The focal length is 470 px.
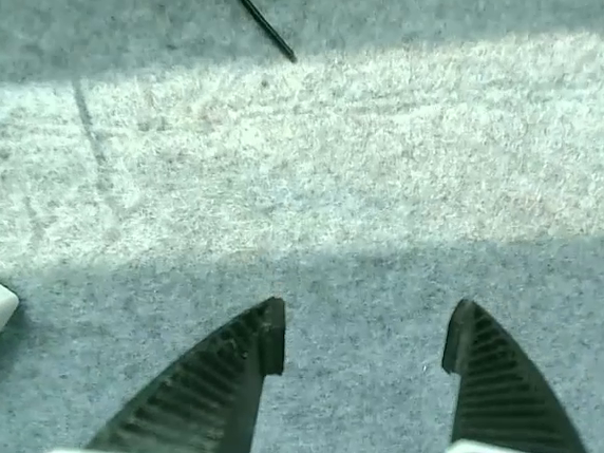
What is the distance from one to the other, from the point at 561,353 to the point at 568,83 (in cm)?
12.3

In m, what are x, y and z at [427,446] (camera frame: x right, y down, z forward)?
(0.060, 0.105, 0.226)

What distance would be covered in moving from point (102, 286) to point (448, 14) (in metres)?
0.20

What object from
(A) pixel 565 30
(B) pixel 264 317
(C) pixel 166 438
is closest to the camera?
(C) pixel 166 438

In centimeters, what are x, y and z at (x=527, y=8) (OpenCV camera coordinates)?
(9.8, -9.5, 20.4)

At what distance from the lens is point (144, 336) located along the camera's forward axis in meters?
0.22

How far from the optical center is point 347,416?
226 mm

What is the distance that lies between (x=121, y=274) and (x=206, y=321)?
4.4 cm

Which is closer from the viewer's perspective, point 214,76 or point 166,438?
point 166,438

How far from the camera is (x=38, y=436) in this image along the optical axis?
0.23 metres

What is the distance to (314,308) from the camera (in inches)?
8.67

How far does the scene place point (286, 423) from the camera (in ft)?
0.75

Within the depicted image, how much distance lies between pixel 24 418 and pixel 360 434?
0.518 ft

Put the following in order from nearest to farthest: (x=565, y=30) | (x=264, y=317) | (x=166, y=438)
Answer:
(x=166, y=438) → (x=264, y=317) → (x=565, y=30)

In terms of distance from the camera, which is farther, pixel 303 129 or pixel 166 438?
pixel 303 129

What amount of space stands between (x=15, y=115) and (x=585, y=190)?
0.26 meters

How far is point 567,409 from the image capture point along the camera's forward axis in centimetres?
22.3

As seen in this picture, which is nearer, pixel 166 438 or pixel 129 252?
pixel 166 438

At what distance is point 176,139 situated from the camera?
21.3 centimetres

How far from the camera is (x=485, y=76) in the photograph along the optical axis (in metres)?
0.21

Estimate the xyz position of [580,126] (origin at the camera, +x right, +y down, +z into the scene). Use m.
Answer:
(0.124, -0.045, 0.208)

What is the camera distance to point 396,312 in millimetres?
219

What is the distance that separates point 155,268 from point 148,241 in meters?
0.01
